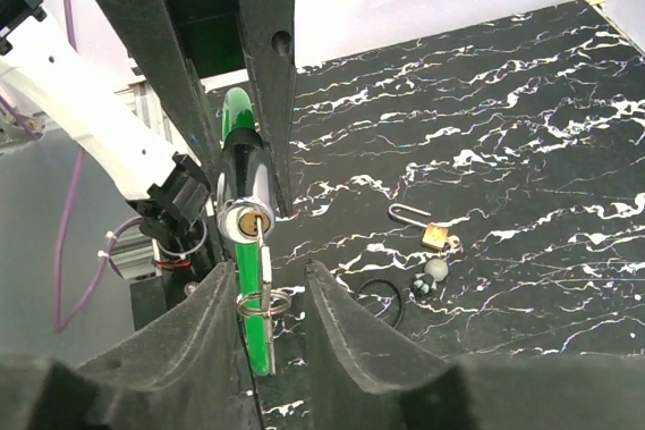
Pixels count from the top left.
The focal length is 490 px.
Do you think the probably slick lock barrel or the small brass padlock is closer to the camera?
The probably slick lock barrel
